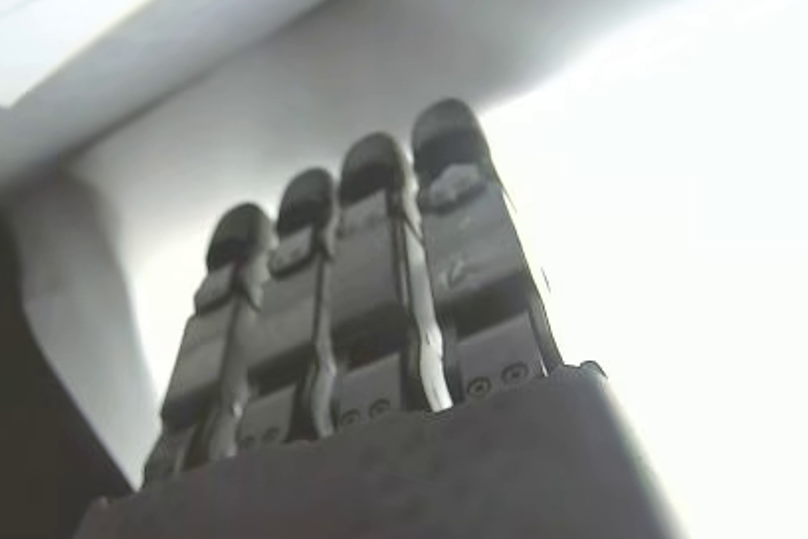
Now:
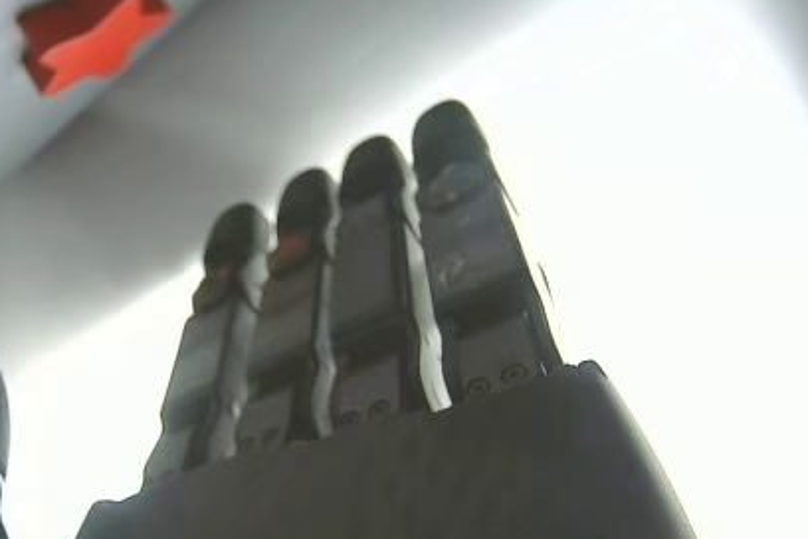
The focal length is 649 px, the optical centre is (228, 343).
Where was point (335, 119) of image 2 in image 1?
[615, 10]
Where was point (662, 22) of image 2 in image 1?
out of view
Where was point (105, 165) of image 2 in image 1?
[357, 37]
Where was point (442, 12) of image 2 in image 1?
out of view
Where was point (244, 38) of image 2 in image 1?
out of view
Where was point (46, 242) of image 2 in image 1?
[276, 109]
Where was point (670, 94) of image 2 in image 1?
out of view
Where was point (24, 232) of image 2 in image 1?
[257, 98]
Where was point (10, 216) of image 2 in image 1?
[246, 81]
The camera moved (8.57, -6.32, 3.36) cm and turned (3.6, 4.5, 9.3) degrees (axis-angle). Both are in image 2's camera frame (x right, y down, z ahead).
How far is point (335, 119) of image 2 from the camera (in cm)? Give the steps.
Same point in image 1: (615, 10)
Lens distortion: small
With the camera's turn undone = (615, 10) rotated by (-3.6, -4.5, -9.3) degrees = (488, 22)
Disparity in x = 488 − 335 = 153 px
Pixels from centre = 488 − 228 = 260 px
Depth = (focal length × move right − pixels from centre × move ahead) ÷ disparity = (649 × 8.57 − 260 × 3.36) ÷ 153 = (5561.93 − 873.6) ÷ 153 = 4688.33 ÷ 153 = 30.6 cm
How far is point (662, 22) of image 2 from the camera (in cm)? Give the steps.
Same point in image 1: out of view, so can't triangulate
Depth by eye ≈ 25.4 cm
